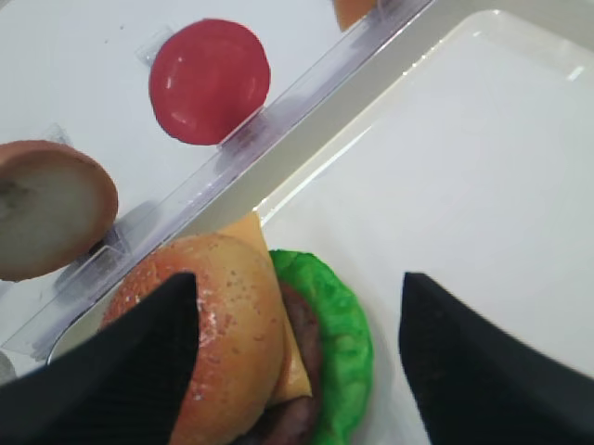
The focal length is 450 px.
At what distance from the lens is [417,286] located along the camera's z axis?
10.7 cm

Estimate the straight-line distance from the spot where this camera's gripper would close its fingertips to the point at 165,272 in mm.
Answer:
85

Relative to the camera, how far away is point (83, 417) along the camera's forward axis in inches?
2.34

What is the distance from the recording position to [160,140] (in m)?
0.352

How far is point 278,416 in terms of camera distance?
182mm

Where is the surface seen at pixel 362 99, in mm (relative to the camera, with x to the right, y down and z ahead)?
(40, -69, 289)

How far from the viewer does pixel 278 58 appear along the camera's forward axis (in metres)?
0.343

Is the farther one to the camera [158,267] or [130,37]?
[130,37]

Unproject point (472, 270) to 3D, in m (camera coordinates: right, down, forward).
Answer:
(0.086, 0.031, 0.227)

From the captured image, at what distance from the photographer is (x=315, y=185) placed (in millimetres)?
282

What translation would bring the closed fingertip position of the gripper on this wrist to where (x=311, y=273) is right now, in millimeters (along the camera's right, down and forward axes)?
(6, 8, 106)

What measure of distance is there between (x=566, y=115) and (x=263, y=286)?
187 mm

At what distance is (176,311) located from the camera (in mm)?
101

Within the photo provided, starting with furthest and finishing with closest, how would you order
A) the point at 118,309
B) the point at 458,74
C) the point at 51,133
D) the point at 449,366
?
the point at 51,133
the point at 458,74
the point at 118,309
the point at 449,366

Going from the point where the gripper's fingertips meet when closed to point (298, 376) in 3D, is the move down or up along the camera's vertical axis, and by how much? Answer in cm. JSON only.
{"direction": "down", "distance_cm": 4.2}

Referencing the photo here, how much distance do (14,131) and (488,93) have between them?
40.8cm

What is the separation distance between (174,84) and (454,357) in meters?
0.224

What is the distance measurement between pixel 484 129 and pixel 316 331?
0.494 feet

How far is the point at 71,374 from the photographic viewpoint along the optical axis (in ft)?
0.233

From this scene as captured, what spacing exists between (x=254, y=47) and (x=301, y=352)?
18.0 centimetres

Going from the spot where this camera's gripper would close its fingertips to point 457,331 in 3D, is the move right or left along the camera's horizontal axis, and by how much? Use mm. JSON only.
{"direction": "right", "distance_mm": 31}

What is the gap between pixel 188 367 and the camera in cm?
11.2

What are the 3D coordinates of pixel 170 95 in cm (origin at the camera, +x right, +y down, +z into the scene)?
(-7.5, -6.5, 26.2)

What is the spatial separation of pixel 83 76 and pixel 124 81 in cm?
5.4

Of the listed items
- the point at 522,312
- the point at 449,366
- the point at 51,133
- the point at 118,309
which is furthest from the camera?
the point at 51,133

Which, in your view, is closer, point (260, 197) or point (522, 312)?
point (522, 312)
